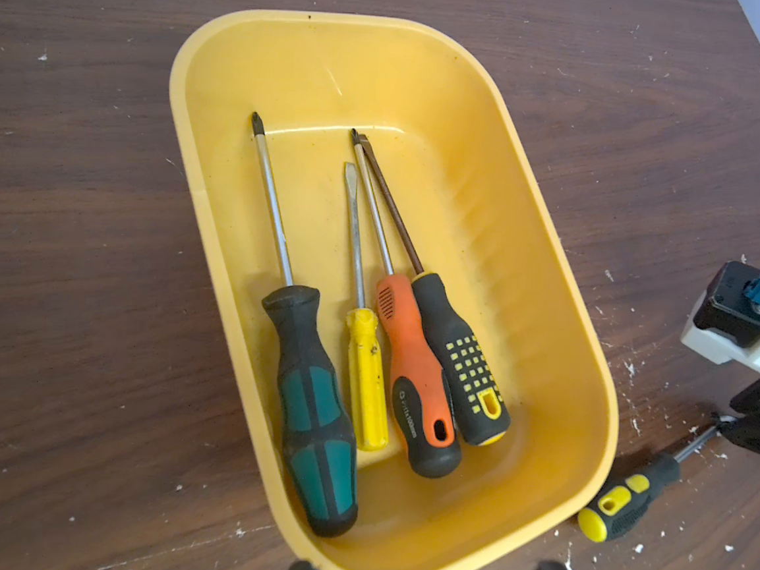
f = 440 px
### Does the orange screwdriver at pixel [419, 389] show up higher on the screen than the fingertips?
yes

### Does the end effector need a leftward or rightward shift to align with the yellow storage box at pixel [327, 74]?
left

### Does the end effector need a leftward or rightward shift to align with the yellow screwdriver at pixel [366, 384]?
left

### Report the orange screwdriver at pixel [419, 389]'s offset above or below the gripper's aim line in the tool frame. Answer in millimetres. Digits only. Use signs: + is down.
41

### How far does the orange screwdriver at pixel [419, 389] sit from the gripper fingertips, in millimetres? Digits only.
123

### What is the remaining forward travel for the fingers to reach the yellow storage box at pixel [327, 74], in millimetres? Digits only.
219

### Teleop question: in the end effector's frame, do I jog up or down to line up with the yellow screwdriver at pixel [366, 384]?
down

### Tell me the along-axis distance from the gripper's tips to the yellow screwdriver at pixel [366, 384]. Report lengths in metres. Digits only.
0.120

